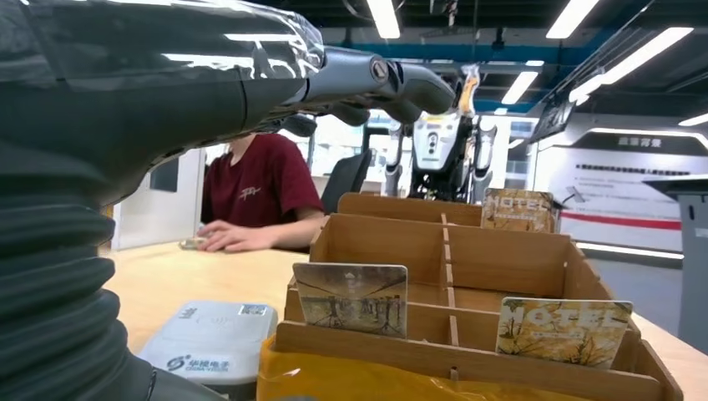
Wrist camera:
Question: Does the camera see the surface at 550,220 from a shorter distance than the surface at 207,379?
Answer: no

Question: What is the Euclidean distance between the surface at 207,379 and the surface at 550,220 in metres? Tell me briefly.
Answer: Approximately 0.267 m.

